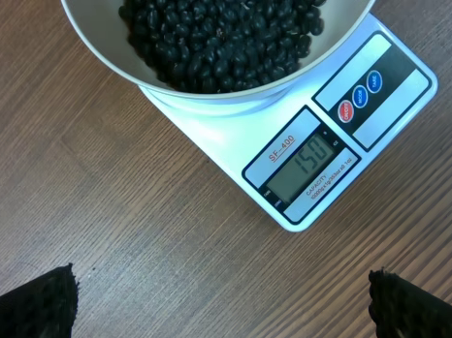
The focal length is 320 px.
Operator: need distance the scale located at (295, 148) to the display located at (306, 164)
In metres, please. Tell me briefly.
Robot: It comes to 0.013 meters.
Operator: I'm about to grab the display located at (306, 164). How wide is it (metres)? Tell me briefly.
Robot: Around 0.021 meters across.
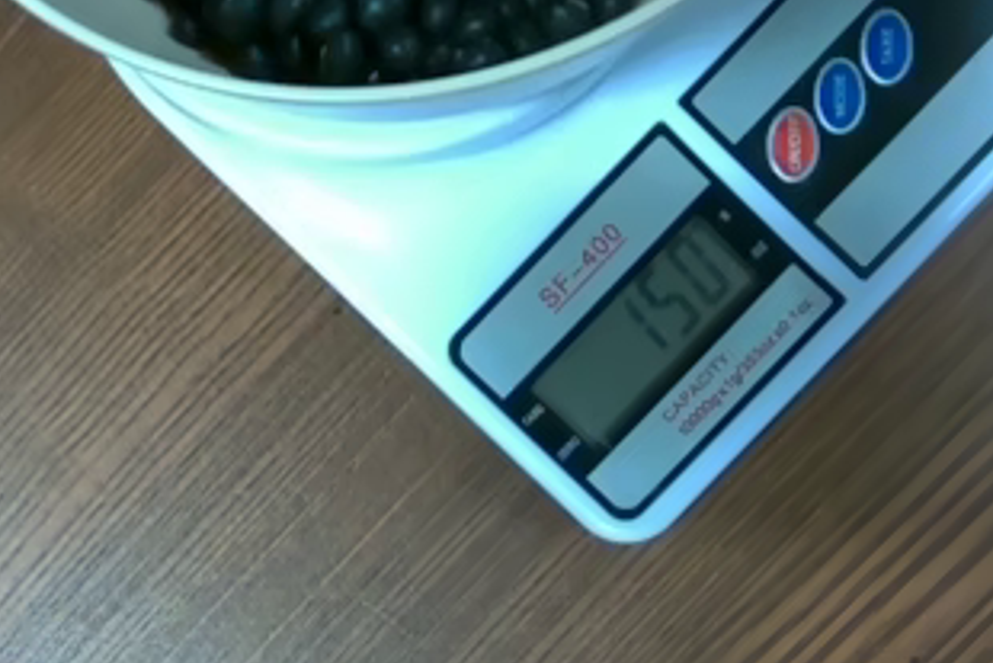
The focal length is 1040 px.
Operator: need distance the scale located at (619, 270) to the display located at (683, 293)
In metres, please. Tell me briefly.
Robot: It comes to 0.015 meters.
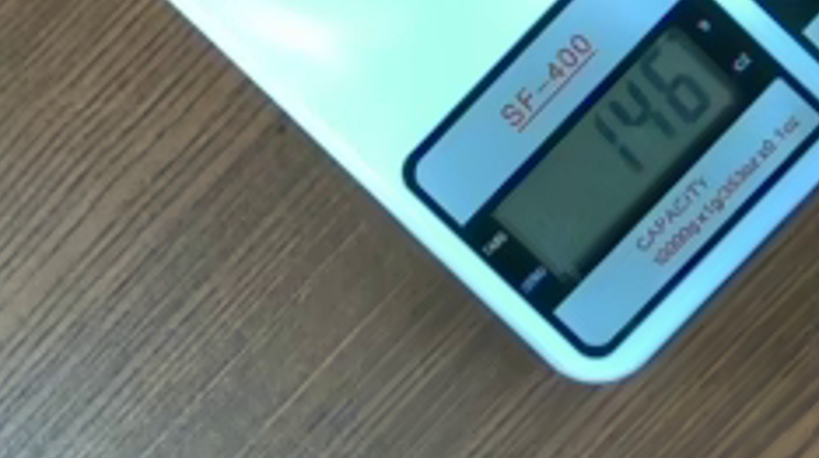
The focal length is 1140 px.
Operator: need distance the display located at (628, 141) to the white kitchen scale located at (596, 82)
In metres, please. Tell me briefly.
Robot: It comes to 0.013 meters.
